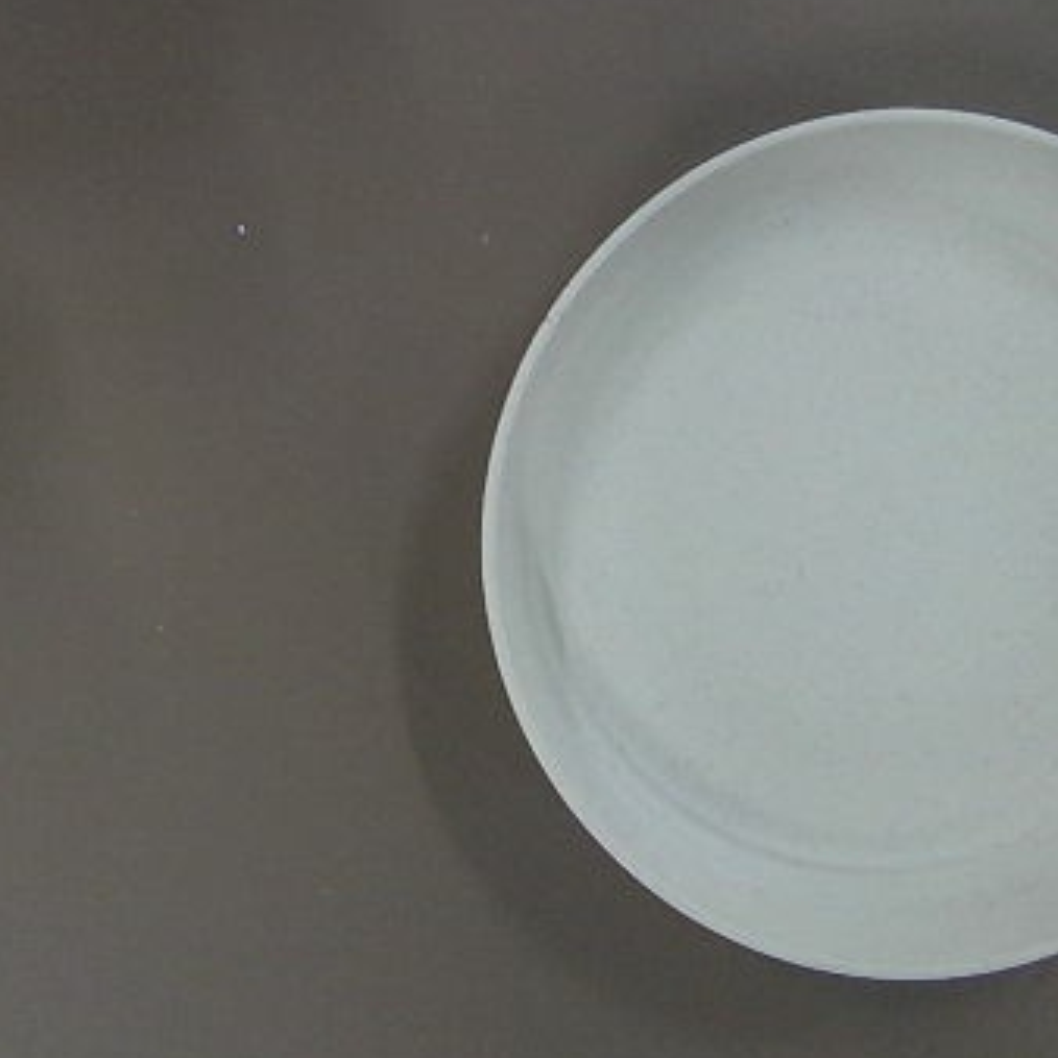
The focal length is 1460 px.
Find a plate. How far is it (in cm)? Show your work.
Pixel: (899, 524)
Edge pixels: (898, 111), (898, 975)
Size in pixels = 975 - 111 = 864 px
Physical size ≈ 20.7 cm
Depth = focal length * physical size / size in pixels = 1460 * 20.7 / 864 = 35.0 cm
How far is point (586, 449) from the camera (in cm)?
35.7
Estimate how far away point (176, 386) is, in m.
0.36
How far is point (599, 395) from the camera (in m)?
0.36
